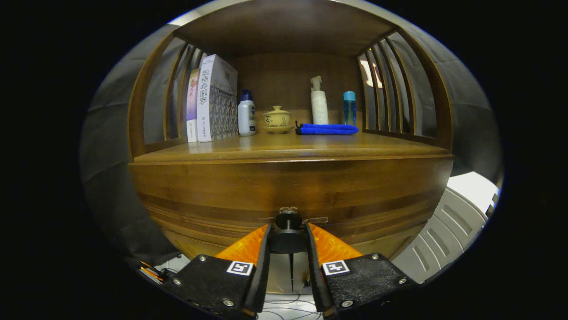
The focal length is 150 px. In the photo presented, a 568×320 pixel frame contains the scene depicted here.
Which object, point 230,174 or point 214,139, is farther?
point 214,139

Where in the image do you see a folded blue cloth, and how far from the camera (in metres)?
(326, 129), 0.301 metres

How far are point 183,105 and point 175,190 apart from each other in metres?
0.274

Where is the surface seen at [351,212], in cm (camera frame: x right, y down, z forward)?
(7.1, 6.1, 14.6)

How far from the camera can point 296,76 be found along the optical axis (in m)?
0.404

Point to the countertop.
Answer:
(288, 148)

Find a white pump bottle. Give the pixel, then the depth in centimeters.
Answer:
(319, 102), 35.5 centimeters

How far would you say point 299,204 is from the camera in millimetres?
143

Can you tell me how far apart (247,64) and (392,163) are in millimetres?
551

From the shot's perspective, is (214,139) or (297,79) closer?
(214,139)

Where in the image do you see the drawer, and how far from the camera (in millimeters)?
(354,209), 145 millimeters

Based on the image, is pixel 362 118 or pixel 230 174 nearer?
pixel 230 174

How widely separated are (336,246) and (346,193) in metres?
0.068

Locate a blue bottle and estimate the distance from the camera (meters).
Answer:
(349,108), 0.349 meters

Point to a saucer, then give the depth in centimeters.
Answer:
(278,130), 34.9 centimeters

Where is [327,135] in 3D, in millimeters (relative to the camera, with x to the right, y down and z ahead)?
(77, -69, 278)

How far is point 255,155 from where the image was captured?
133mm

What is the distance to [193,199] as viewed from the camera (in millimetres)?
144

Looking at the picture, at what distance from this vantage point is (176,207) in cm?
15.1

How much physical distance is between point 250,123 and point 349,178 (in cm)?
29.1

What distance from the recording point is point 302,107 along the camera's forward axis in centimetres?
44.0

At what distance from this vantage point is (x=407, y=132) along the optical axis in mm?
236

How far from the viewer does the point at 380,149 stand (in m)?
0.130
